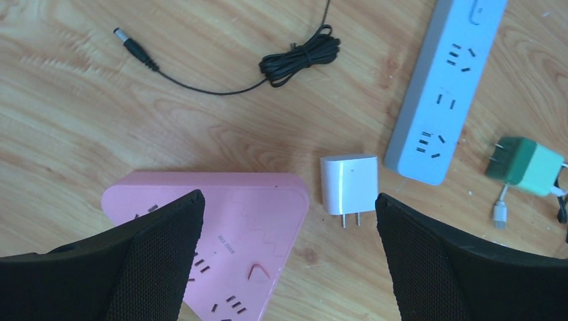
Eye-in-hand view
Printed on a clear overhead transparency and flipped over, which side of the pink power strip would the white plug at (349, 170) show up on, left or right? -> Left.
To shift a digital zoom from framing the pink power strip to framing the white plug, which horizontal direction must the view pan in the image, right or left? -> Right.
